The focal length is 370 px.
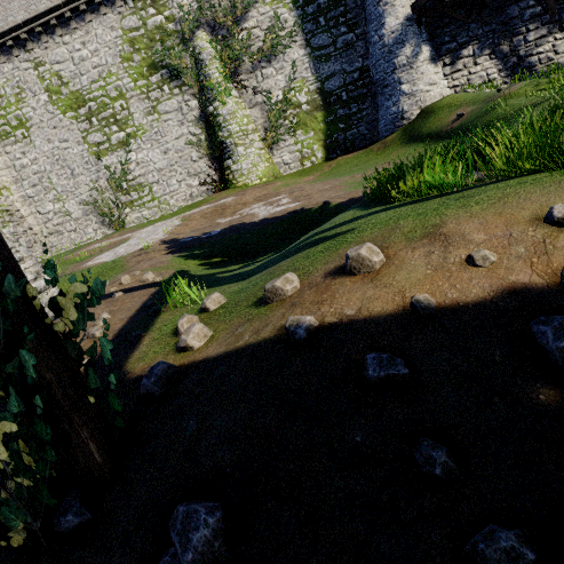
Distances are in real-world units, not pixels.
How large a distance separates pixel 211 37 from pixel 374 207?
821 inches

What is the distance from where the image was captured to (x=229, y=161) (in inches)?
862

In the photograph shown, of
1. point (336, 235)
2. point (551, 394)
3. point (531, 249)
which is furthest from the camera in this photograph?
point (336, 235)

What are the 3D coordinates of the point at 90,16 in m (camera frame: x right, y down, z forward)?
(-11.18, -15.57, 19.48)

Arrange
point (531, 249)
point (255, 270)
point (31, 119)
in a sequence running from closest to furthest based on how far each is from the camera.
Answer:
point (531, 249), point (255, 270), point (31, 119)

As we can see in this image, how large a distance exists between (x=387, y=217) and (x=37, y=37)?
26.3 metres

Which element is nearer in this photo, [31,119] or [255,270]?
[255,270]

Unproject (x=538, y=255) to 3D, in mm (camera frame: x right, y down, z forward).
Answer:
(1587, -177, 2420)

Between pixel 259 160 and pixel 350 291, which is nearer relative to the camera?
pixel 350 291

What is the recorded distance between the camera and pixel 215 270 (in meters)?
8.45

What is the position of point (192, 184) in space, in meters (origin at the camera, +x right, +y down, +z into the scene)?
(-5.86, -6.41, 23.13)

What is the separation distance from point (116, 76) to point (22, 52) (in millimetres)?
5778

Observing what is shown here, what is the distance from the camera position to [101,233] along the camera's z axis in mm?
23930

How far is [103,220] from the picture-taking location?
76.7ft

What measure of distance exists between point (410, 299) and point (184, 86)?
2321 cm

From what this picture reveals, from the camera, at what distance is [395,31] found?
1795 cm

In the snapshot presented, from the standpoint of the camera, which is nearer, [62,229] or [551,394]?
[551,394]

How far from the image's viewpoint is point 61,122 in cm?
2139

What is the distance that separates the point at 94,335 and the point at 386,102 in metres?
20.1

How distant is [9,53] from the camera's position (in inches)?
783

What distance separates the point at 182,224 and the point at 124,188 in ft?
29.6

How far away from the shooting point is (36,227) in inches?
924

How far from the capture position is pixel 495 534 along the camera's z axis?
1.52m
